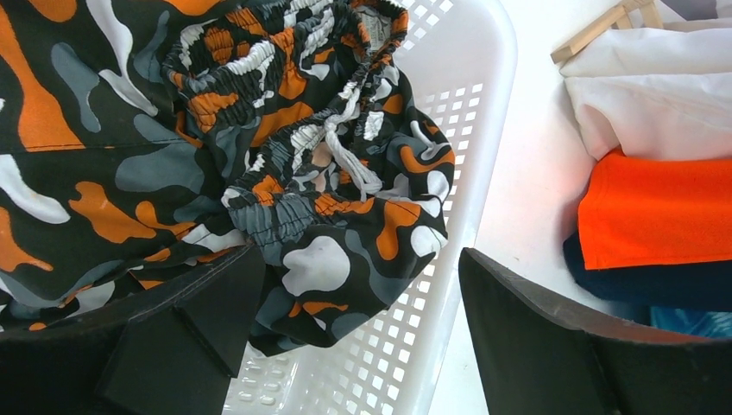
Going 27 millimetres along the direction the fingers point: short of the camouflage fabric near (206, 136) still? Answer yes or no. Yes.
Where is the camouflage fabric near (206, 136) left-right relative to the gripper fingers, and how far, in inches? Left by 3.1 inches.
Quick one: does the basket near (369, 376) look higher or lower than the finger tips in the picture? Lower.
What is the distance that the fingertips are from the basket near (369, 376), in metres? 0.116 metres.
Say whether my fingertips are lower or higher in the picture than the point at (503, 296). Higher.
